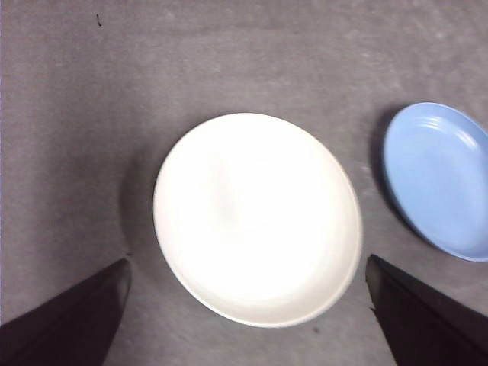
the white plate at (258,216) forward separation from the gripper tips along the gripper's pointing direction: 207 mm.
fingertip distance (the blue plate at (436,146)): 415 mm.
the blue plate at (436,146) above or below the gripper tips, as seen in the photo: Above.
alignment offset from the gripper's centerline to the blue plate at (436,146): 241 mm right, 43 mm down.
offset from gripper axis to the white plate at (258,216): 7 mm right, 81 mm down.
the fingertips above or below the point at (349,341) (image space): Above.
